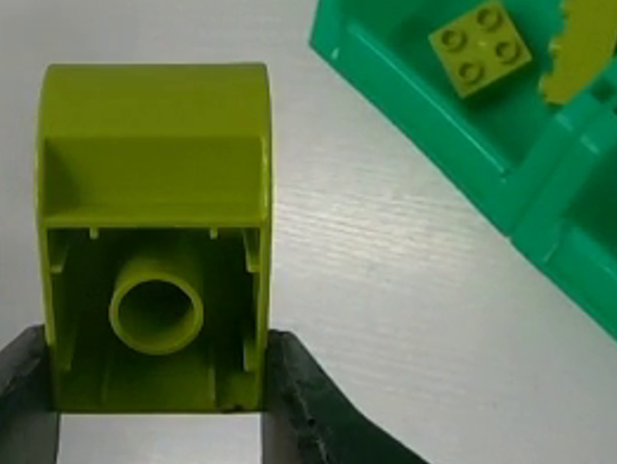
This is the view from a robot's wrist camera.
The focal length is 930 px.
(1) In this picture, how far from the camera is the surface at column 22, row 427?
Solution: 11.1 centimetres
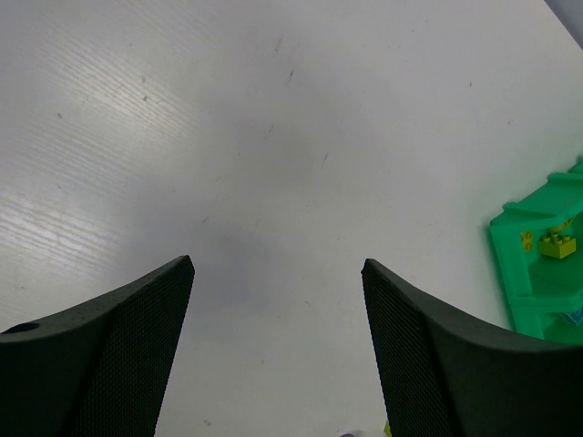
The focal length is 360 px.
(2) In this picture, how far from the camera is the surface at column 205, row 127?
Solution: 31.7 centimetres
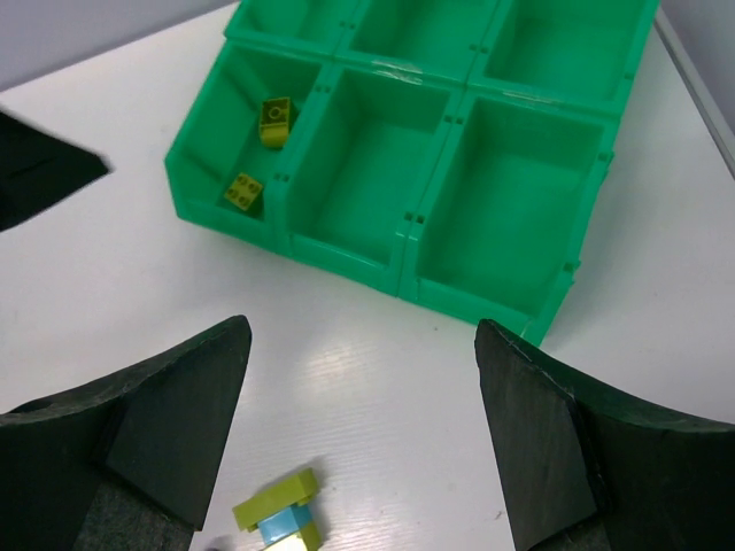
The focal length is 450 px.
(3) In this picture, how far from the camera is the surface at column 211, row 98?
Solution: 42.7 centimetres
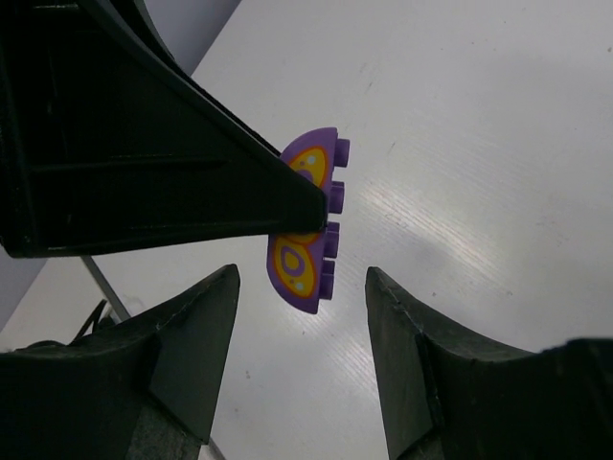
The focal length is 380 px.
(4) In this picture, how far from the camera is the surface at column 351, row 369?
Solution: 36.7 centimetres
